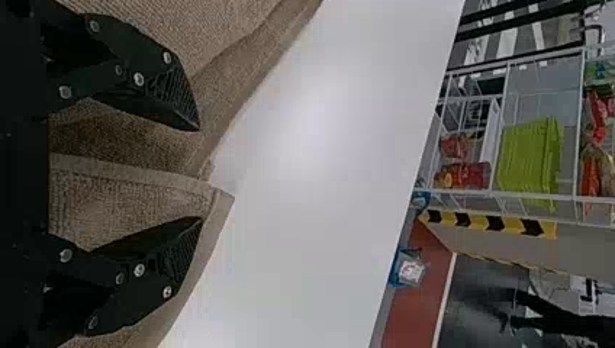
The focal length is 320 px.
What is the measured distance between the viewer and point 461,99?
193.8 cm

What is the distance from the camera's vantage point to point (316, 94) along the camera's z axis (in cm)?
32.1

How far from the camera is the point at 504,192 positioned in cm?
126.3

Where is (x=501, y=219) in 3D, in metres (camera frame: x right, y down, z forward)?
(1.132, 0.282, 1.875)

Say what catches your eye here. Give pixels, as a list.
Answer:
- towel (131, 192)

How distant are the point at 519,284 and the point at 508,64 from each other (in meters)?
4.380

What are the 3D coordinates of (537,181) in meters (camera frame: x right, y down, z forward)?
(0.876, 0.036, 1.214)

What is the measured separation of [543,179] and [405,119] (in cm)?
107.4

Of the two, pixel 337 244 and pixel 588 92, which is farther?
pixel 588 92

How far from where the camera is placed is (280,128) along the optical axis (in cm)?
28.8

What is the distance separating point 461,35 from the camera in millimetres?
2135

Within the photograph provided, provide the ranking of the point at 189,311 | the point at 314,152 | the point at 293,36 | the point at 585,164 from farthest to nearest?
the point at 585,164 > the point at 314,152 > the point at 293,36 > the point at 189,311

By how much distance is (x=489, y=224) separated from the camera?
1.922 meters

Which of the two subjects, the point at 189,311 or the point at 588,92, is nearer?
the point at 189,311

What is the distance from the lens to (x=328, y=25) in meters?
0.331

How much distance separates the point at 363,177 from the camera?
38.2 cm

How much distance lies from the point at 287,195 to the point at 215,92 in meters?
0.114

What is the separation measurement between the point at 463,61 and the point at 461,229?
1.509m
